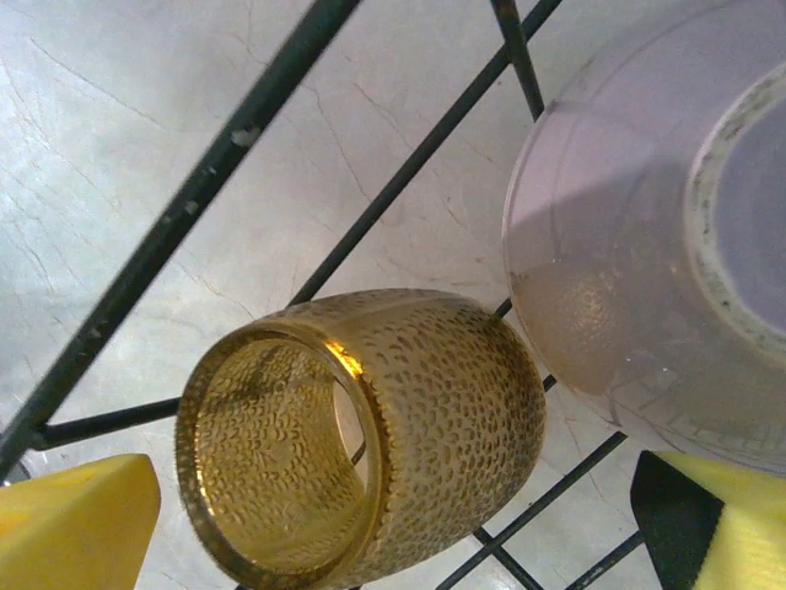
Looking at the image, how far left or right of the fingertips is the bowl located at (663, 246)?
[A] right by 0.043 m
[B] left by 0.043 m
[A] right by 0.043 m
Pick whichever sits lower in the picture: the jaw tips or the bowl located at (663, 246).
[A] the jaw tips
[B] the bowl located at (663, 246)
[A] the jaw tips
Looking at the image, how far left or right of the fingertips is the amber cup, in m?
Left by 0.004 m
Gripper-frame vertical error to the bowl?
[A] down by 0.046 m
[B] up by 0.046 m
[B] up by 0.046 m
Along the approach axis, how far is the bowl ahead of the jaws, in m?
0.006 m
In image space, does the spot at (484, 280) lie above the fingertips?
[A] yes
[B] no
[A] yes
